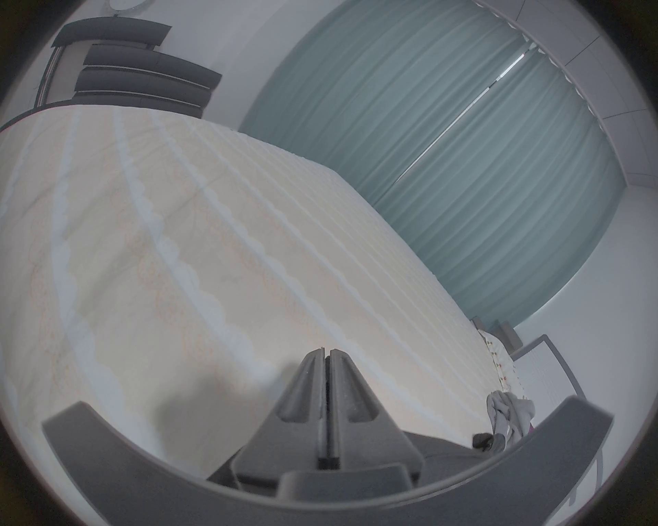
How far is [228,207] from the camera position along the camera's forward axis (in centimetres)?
17.8

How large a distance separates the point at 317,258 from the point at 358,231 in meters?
0.25

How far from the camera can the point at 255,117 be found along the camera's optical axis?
1443 mm

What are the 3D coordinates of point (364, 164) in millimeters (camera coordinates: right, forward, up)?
(270, 1242, 753)

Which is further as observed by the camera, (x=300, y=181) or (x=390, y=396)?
(x=300, y=181)

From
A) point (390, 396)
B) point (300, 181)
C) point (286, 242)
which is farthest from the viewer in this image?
point (300, 181)

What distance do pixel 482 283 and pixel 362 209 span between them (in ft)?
4.11

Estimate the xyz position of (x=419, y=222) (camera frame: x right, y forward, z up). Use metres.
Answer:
(0.678, 1.231, 0.308)

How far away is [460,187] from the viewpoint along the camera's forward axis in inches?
41.03

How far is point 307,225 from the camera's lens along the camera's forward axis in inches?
10.79

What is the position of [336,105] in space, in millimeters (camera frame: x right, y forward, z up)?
(65, 1151, 1282)

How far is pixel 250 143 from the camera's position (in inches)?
15.23

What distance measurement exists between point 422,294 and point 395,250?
0.20 meters

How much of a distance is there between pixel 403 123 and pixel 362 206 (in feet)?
2.91

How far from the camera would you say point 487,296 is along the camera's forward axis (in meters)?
1.18

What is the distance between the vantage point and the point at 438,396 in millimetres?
199

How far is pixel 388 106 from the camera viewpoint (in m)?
1.02

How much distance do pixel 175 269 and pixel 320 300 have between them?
131mm

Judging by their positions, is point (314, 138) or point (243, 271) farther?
point (314, 138)

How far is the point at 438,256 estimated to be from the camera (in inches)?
49.16

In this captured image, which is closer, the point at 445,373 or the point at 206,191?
the point at 206,191

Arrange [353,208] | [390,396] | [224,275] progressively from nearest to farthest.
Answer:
[224,275], [390,396], [353,208]

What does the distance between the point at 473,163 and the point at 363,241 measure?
4.192 ft
